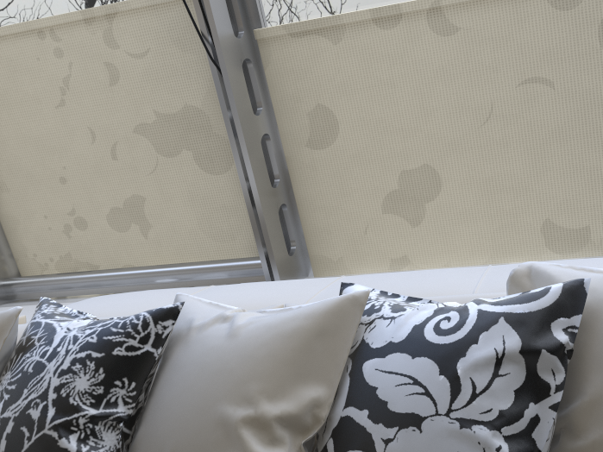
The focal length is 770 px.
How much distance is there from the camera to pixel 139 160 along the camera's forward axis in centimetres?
326

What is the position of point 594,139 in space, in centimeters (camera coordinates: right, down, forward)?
(104, -31, 266)

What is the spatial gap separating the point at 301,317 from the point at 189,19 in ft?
5.68

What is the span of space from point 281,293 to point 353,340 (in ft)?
2.15

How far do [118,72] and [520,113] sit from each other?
1596 millimetres

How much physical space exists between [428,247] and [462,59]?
30.0 inches

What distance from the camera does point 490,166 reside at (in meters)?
2.81

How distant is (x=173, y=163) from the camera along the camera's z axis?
3.22 metres

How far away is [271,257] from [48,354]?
1.31 meters

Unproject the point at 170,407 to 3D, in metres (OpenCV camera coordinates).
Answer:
(-0.27, 0.37, 1.59)

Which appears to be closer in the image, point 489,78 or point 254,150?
point 489,78

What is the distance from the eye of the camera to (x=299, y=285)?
2.28 metres

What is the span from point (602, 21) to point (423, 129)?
2.36 feet

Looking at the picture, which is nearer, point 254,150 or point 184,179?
point 254,150

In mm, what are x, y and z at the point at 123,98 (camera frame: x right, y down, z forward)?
(-725, -521, 3165)

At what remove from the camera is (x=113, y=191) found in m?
3.37

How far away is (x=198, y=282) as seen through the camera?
3.31 m

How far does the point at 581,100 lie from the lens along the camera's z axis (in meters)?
2.62

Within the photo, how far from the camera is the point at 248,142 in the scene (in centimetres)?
283

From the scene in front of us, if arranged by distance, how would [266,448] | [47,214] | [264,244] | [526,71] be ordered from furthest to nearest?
1. [47,214]
2. [264,244]
3. [526,71]
4. [266,448]

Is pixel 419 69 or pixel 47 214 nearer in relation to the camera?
pixel 419 69

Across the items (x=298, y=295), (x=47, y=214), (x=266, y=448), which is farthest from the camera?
(x=47, y=214)

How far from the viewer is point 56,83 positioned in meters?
3.23
